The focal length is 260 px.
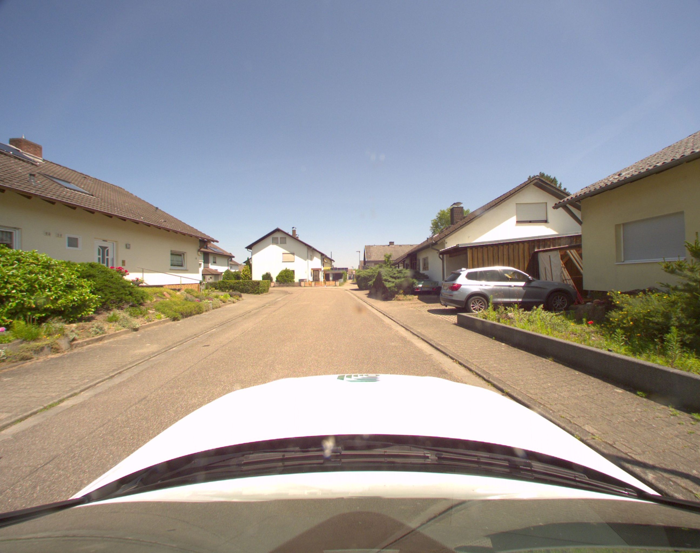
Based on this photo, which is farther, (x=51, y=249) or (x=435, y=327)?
(x=51, y=249)

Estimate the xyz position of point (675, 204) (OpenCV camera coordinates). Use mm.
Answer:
(8102, -1749, 6617)

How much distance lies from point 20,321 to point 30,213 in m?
5.92

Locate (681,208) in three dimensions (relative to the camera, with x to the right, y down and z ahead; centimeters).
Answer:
(808, -163, 648)

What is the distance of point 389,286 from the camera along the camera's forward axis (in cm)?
1557

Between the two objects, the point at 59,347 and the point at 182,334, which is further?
the point at 182,334

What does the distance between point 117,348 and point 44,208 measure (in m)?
7.59

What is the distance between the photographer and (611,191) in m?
8.28

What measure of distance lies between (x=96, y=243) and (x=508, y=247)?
18414 millimetres

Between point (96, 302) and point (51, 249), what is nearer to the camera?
point (96, 302)

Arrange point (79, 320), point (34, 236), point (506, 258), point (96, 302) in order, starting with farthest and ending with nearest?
point (506, 258)
point (34, 236)
point (96, 302)
point (79, 320)

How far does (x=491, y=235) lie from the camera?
1573 cm

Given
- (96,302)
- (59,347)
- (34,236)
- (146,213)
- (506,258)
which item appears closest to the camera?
(59,347)

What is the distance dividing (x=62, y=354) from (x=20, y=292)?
1610mm

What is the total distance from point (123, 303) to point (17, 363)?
13.7ft

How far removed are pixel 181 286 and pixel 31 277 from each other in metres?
10.4

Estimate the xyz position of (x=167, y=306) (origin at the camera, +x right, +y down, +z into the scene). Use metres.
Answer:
(-7.23, 1.21, 10.13)

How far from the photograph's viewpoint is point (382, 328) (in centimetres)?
770

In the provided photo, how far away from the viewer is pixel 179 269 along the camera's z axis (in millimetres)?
16178

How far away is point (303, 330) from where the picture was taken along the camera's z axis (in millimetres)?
7577

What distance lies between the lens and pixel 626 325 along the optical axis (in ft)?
16.5

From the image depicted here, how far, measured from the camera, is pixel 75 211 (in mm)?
10256

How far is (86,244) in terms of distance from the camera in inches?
420
